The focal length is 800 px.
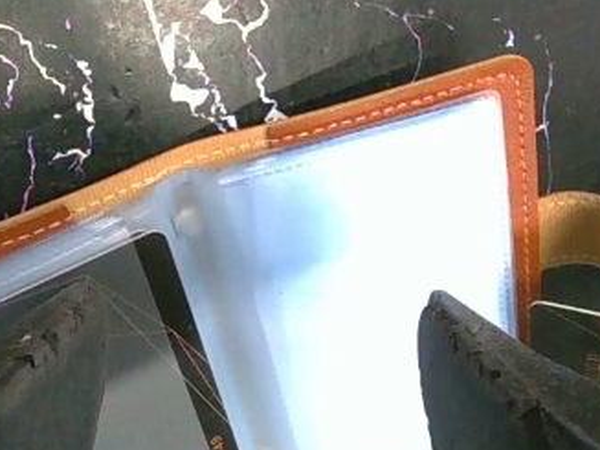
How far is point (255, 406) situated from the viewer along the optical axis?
18.3 centimetres

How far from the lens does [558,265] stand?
201mm

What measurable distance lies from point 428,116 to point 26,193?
82 millimetres

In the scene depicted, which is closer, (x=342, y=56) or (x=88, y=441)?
(x=88, y=441)

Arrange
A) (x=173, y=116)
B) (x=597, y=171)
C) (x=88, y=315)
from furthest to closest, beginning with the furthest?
(x=597, y=171) → (x=173, y=116) → (x=88, y=315)

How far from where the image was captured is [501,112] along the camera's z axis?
6.64 inches

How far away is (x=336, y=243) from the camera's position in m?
0.171

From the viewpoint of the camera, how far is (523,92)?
172mm

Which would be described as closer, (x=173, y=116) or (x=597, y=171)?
(x=173, y=116)

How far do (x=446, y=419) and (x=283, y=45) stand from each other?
0.266 feet

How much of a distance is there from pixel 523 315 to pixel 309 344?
0.054m

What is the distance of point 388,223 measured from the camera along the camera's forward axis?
17.2 cm

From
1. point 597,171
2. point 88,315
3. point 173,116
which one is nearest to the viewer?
point 88,315

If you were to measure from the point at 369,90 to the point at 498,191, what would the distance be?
36 millimetres

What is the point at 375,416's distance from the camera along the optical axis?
19.6 centimetres

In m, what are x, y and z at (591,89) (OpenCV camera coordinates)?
(0.077, -0.036, 0.212)

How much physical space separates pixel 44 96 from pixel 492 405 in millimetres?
95

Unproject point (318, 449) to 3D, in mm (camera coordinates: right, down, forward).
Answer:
(4, 55, 196)

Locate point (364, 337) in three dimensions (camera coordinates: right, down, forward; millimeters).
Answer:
(15, 26, 184)

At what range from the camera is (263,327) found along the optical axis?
174 millimetres

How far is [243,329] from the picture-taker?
0.568ft

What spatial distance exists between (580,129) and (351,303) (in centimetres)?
8.6

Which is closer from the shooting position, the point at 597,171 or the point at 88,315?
the point at 88,315
